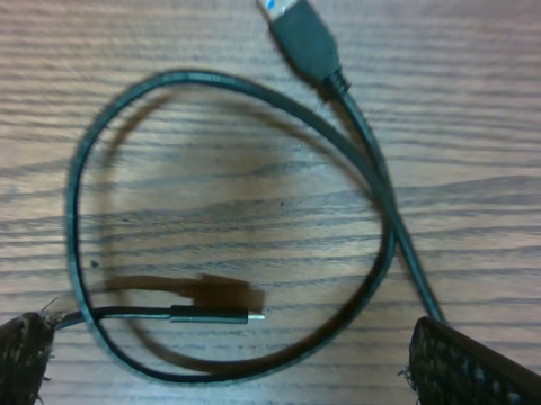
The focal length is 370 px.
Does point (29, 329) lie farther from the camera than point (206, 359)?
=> no
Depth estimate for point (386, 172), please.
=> about 0.144 m
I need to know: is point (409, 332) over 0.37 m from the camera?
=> no
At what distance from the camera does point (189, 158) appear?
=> about 0.141 m
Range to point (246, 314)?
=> about 0.142 m
